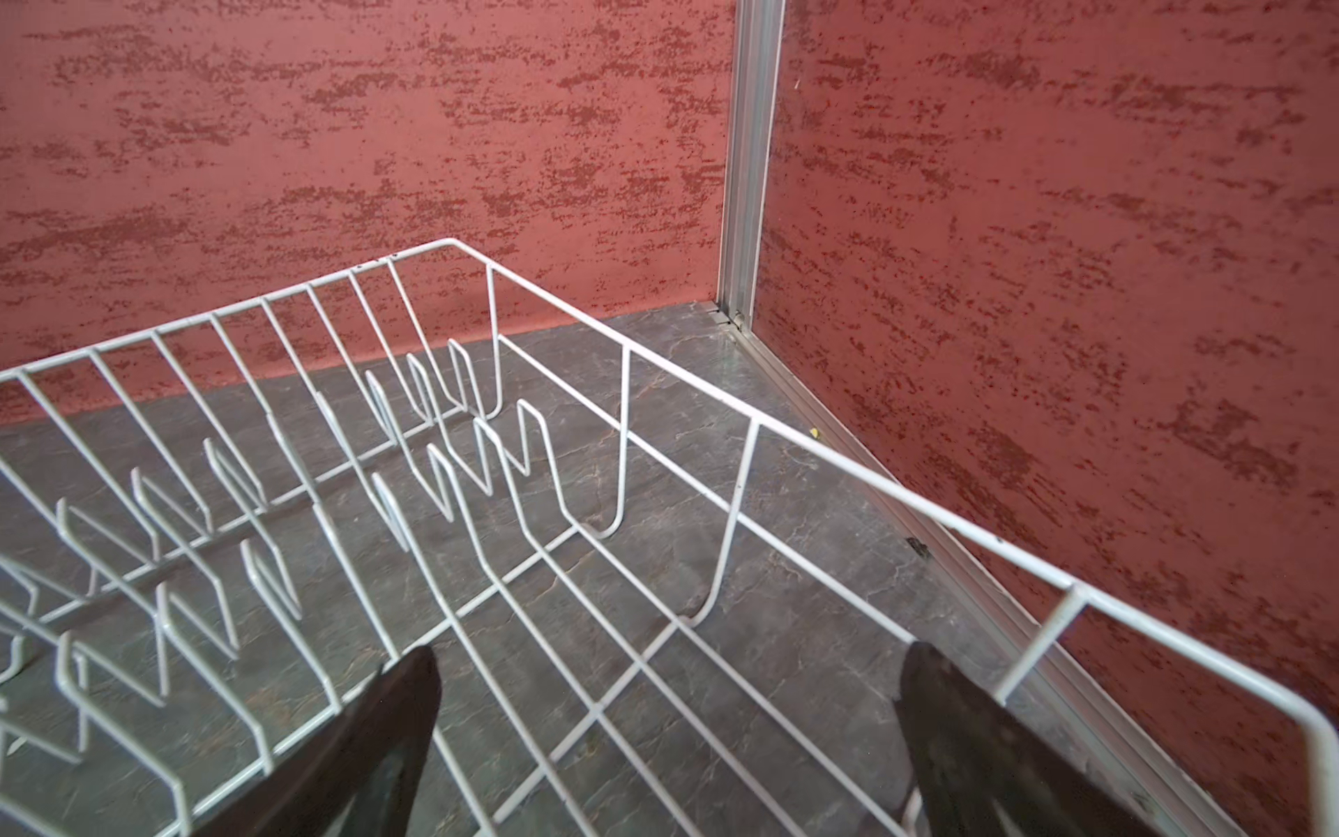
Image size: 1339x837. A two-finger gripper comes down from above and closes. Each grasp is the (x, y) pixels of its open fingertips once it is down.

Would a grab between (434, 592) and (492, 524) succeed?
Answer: No

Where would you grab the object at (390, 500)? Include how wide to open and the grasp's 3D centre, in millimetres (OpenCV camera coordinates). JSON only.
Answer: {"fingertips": [[379, 538], [424, 515]], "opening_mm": 26, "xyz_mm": [-159, 68, 288]}

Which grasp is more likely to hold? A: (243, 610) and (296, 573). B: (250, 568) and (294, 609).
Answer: A

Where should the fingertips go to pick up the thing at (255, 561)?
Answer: [[239, 610], [300, 569]]

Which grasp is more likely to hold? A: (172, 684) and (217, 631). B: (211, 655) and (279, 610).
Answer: A

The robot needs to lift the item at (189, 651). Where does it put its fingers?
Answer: [[144, 668], [218, 619]]

